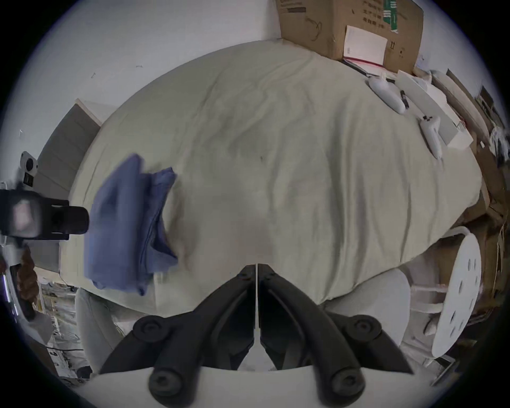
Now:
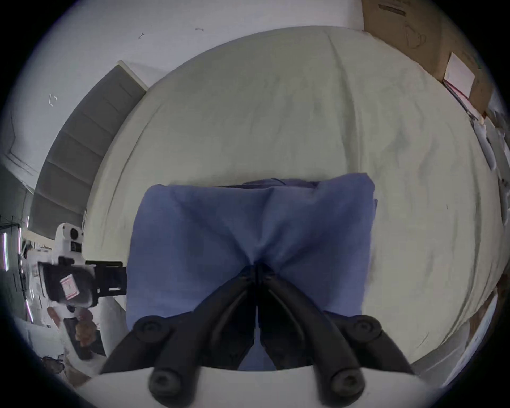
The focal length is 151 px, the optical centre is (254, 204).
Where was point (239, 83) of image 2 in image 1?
[148, 121]
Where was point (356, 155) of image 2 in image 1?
[183, 152]
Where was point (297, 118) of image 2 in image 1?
[164, 141]
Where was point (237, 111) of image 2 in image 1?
[141, 144]
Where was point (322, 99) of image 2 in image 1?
[181, 122]
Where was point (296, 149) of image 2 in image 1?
[157, 160]
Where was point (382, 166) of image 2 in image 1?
[197, 152]
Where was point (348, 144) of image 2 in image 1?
[181, 147]
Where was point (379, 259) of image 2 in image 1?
[186, 205]
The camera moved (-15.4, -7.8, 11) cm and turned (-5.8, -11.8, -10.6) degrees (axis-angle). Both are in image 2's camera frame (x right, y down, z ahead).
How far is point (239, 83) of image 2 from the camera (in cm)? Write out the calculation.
In image 1: (148, 121)
Lens distortion: too large to triangulate
Depth ≈ 23.0 cm
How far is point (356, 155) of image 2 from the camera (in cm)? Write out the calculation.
In image 1: (183, 152)
Lens distortion: too large to triangulate
Depth ≈ 12.5 cm
